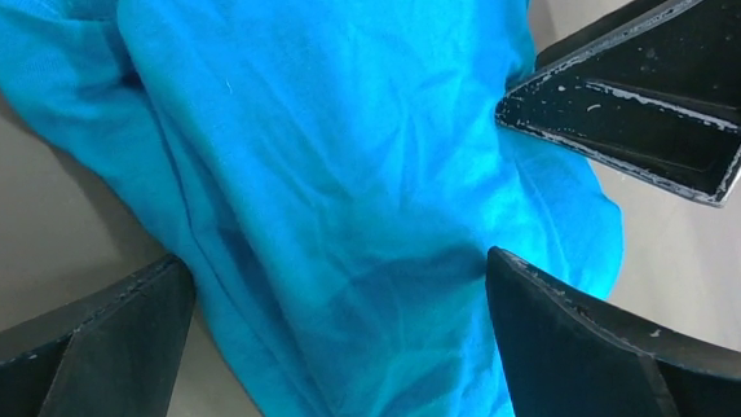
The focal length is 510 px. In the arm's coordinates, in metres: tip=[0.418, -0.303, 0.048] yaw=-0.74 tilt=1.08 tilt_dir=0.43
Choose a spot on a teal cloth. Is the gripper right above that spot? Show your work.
Teal cloth: pixel (279, 77)
Going straight down, the gripper lands at: (337, 262)
Offset right in the image: about -0.025 m
Offset up in the image: about 0.048 m
Image right, in the arm's axes = (cos(yaw), sin(yaw)) = (cos(-0.74), sin(-0.74)) = (0.738, -0.674)
Image up, in the arm's axes = (-sin(yaw), cos(yaw)) = (0.674, 0.738)
Move = offset right * image right + offset up * image up = -0.025 * (0.738, -0.674) + 0.048 * (0.674, 0.738) = (0.014, 0.052) m
New position = tip + move = (0.418, -0.303) + (0.014, 0.052) = (0.432, -0.251) m
Length of the move = sqrt(0.014^2 + 0.052^2) = 0.054 m
Lined up (within 0.02 m)? 0.054 >= 0.02, so no
